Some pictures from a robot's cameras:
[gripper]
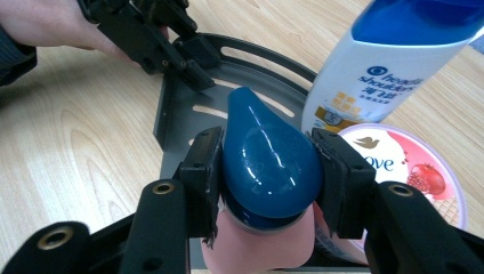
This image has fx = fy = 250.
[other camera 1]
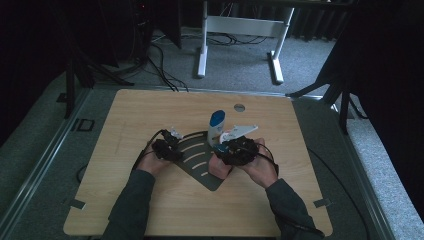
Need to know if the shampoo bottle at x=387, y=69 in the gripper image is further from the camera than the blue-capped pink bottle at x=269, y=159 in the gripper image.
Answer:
Yes.
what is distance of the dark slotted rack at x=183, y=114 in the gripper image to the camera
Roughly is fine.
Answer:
From the lens, the dark slotted rack at x=183, y=114 in the gripper image is about 259 millimeters away.
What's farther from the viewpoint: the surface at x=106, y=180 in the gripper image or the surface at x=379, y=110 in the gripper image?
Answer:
Of the surface at x=106, y=180 in the gripper image and the surface at x=379, y=110 in the gripper image, the more distant from the viewpoint is the surface at x=106, y=180 in the gripper image.
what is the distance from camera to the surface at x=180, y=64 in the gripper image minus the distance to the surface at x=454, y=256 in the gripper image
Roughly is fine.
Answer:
Taking the surface at x=454, y=256 in the gripper image as the reference, the surface at x=180, y=64 in the gripper image is farther away by 166 millimeters.
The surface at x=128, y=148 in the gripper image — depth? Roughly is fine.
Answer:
The depth of the surface at x=128, y=148 in the gripper image is 239 millimeters.
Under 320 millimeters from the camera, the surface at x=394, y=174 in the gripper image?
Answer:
Yes.
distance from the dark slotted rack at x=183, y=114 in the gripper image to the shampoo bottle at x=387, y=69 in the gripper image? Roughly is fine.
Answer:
The estimated distance from the shampoo bottle at x=387, y=69 in the gripper image to the dark slotted rack at x=183, y=114 in the gripper image is 187 millimeters.
